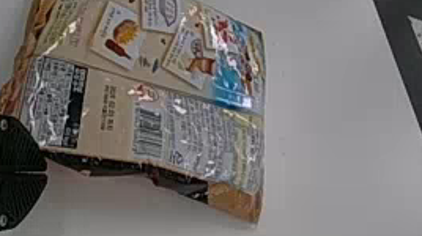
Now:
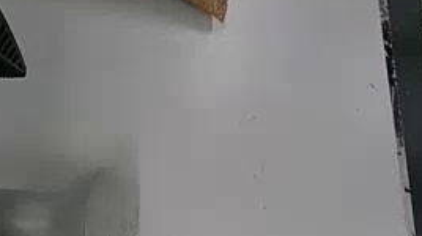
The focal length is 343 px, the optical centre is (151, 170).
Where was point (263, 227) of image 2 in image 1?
out of view
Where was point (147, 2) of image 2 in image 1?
[169, 206]
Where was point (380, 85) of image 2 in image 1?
out of view
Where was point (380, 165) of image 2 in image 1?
out of view
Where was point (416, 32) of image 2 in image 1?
out of view
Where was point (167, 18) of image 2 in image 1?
[194, 221]
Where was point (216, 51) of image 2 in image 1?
out of view
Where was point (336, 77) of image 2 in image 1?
out of view
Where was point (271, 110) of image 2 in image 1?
out of view
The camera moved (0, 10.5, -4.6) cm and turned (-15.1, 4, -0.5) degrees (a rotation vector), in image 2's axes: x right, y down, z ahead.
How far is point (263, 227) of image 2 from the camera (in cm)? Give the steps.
Same point in image 1: out of view, so can't triangulate
Depth by eye ≈ 31.4 cm
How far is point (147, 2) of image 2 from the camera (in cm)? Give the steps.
Same point in image 1: (169, 206)
Lens distortion: small
Corrected for the turn = (169, 206) rotated by (15.1, -4, 0.5) degrees = (145, 115)
Disparity in y = 115 - 2 = 113 px
Pixels from centre = 115 - 170 = -55 px
Depth = (focal length * move down - pixels from centre * move ahead) / disparity = (343 * 10.5 - (-55) * (-4.6)) / 113 = (3601.5 - 253) / 113 = 3348.5 / 113 = 29.6 cm
